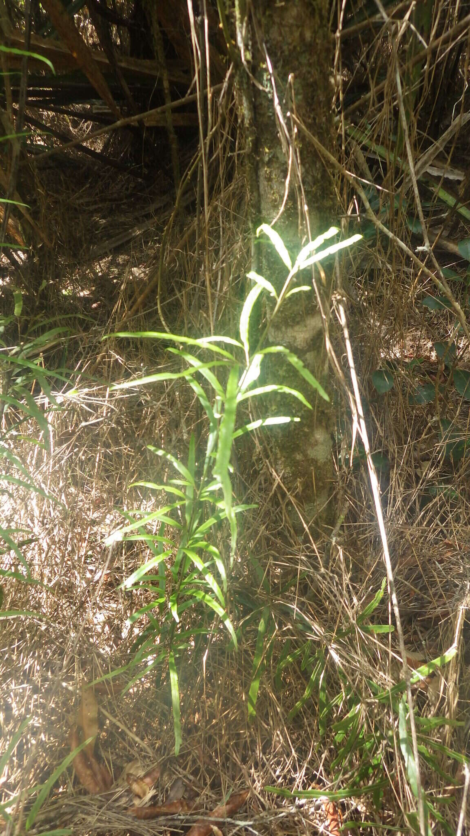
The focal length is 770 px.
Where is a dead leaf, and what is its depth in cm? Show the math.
Location: (89, 718)
Edges: (86, 685), (90, 757)
Span in the image = sqrt((90 - 86)**2 + (757 - 685)**2) = 72 px
Real span ~ 9.2 cm
Depth = focal length * real span / span in the image = 770 * 9.2 / 72 = 98.4 cm
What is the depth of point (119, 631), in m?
1.058
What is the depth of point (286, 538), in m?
1.050
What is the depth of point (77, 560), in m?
1.093
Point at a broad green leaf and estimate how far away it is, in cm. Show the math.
Location: (258, 661)
Edges: (250, 716), (266, 607)
Span in the image = sqrt((266 - 250)**2 + (716 - 607)**2) = 110 px
Real span ~ 13.4 cm
Depth = focal length * real span / span in the image = 770 * 13.4 / 110 = 93.8 cm
